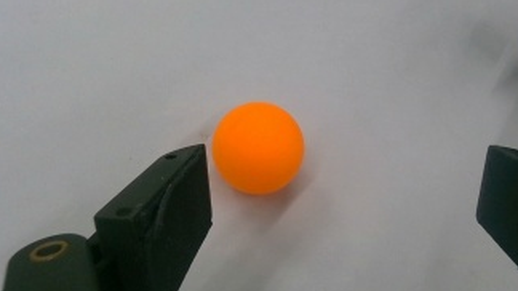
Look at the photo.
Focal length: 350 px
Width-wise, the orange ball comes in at 0.037 m.
